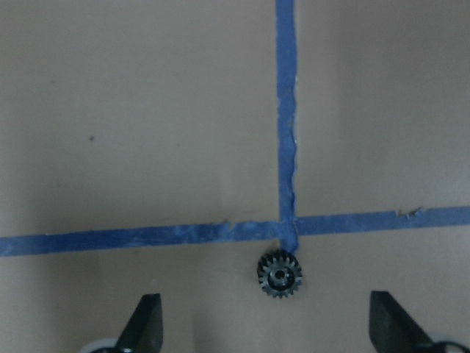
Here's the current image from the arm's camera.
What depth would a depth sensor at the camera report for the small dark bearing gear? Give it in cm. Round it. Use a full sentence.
The range from the camera to the small dark bearing gear is 17 centimeters.

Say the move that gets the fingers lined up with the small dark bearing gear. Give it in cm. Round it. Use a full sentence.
The sideways and vertical offset from the gripper's axis to the small dark bearing gear is 1 centimeter right and 1 centimeter up.

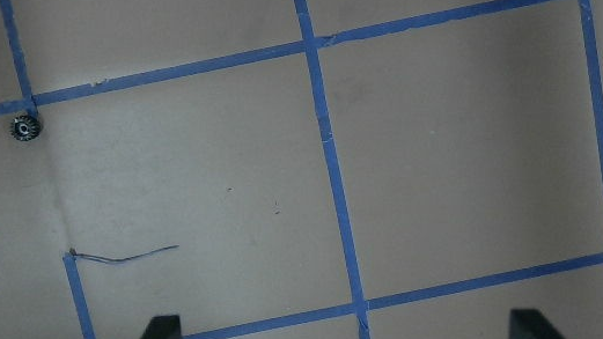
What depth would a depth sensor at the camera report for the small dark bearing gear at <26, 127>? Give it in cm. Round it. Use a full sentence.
The range from the camera to the small dark bearing gear at <26, 127> is 46 centimeters.

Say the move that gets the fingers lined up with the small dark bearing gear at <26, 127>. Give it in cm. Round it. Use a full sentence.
The sideways and vertical offset from the gripper's axis to the small dark bearing gear at <26, 127> is 25 centimeters left and 3 centimeters up.

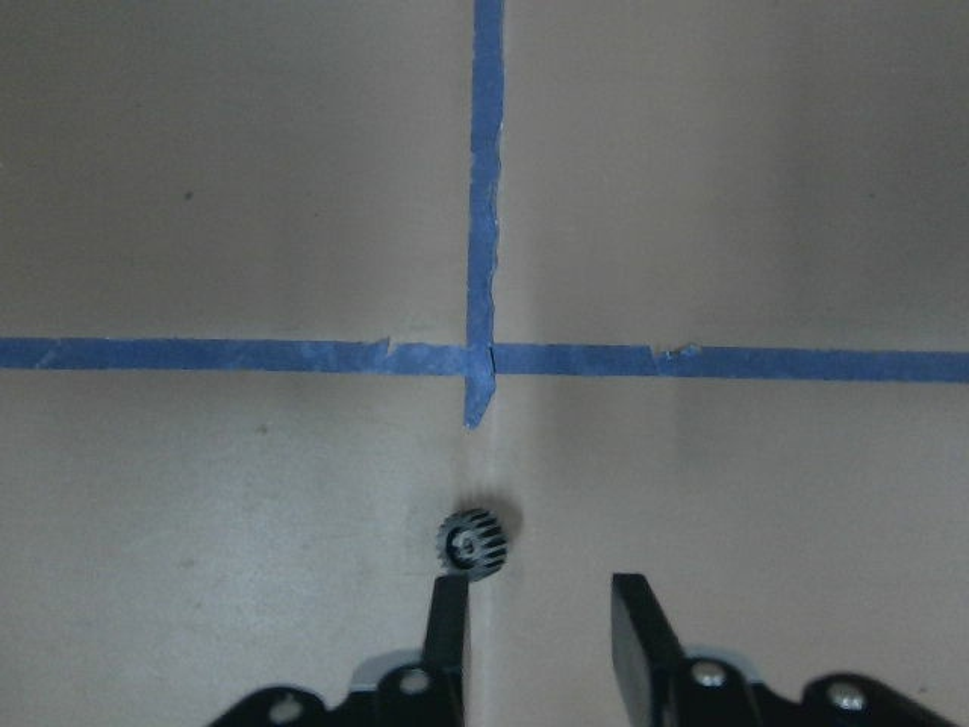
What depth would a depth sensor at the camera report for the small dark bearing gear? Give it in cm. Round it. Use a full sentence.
The range from the camera to the small dark bearing gear is 23 centimeters.

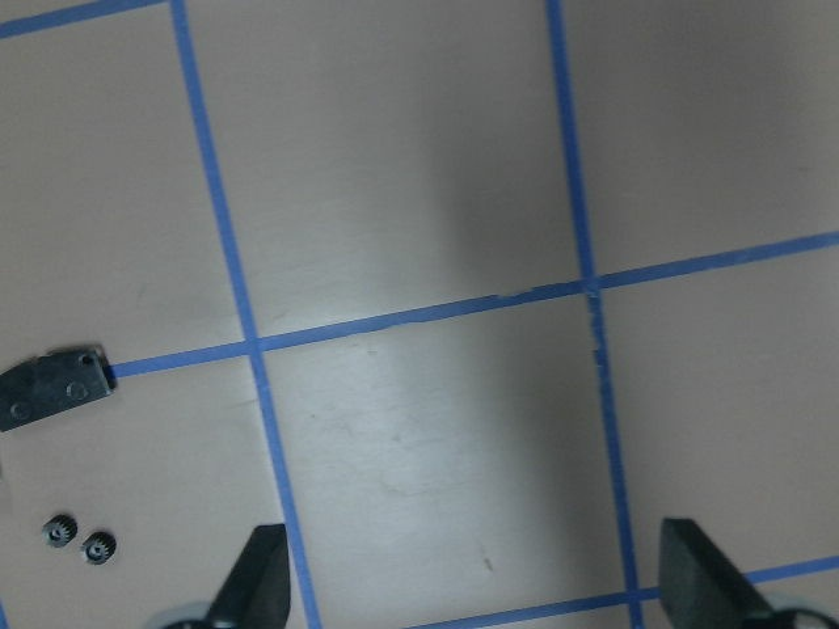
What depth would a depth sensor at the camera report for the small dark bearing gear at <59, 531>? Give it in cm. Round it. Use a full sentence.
The range from the camera to the small dark bearing gear at <59, 531> is 45 centimeters.

